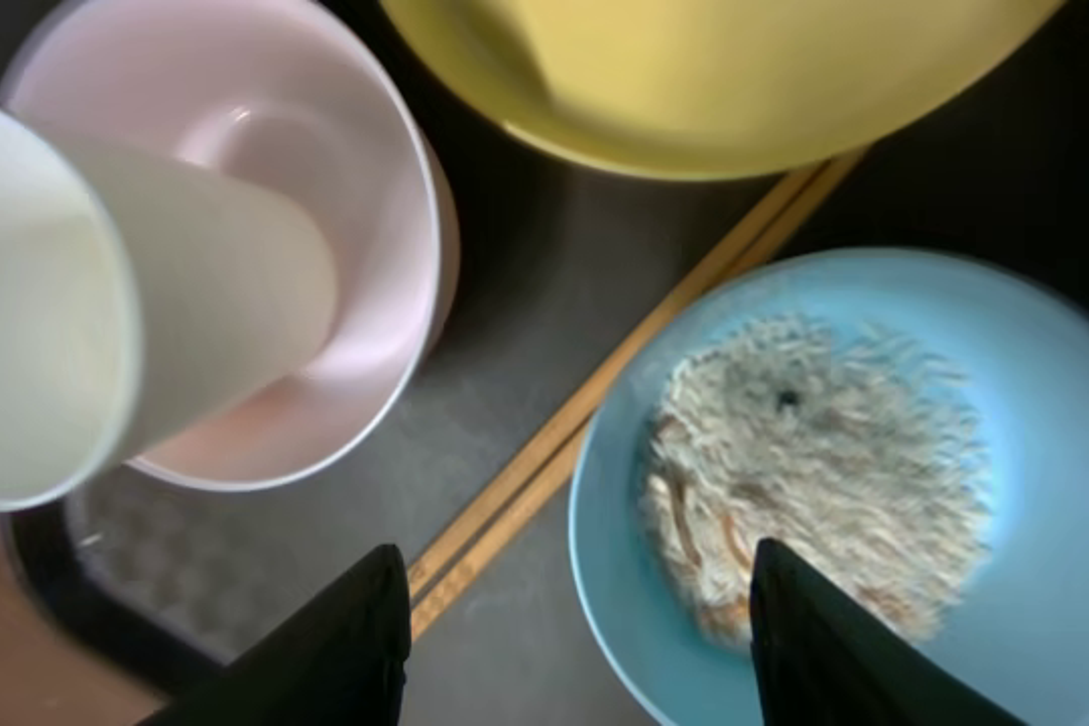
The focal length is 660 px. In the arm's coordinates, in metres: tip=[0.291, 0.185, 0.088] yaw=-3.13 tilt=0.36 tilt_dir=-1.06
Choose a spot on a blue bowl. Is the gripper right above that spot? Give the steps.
Blue bowl: at (1063, 636)
Spot straight below the gripper: (616, 471)
Error right in the picture ≈ 0.103 m
Error up in the picture ≈ -0.032 m
Picture right, in the arm's axes = (cos(yaw), sin(yaw)) = (cos(-3.13), sin(-3.13)) = (-1.000, -0.012)
Picture up, in the arm's axes = (-sin(yaw), cos(yaw)) = (0.012, -1.000)
Move = error right × picture right + error up × picture up = 0.103 × (-1.000, -0.012) + (-0.032) × (0.012, -1.000) = (-0.103, 0.031) m
New position = tip + move = (0.291, 0.185) + (-0.103, 0.031) = (0.188, 0.216) m
Distance to move = √((-0.103)² + 0.031²) = 0.108 m
Lined up (within 0.02 m)? 0.108 ≥ 0.02, so no
